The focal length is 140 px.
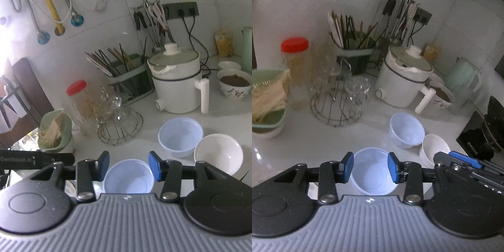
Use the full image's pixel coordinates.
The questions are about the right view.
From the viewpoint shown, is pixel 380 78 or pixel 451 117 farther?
pixel 451 117

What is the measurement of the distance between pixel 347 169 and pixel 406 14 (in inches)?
22.69

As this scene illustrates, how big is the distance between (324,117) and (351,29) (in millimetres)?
315

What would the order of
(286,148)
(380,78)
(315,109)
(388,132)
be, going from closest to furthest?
(286,148) < (315,109) < (388,132) < (380,78)

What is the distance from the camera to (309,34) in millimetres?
382

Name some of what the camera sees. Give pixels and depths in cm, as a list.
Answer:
- glossy white counter [294, 139]: 33.4 cm

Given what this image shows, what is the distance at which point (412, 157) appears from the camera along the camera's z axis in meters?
0.42

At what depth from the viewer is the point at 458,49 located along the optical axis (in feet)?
2.68

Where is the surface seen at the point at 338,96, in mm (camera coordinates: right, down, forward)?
(-133, -101, 476)

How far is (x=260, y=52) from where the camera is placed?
11.81 inches

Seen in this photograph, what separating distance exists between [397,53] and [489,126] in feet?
1.82

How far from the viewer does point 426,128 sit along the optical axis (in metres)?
0.53

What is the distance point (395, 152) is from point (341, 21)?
1.388 ft

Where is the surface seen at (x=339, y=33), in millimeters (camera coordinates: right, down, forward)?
(-115, -282, 372)

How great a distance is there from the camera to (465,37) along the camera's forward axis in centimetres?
73.6

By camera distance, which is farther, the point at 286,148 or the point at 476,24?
the point at 476,24

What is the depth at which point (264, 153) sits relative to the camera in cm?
27.7

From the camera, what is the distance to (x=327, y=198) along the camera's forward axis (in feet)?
0.20
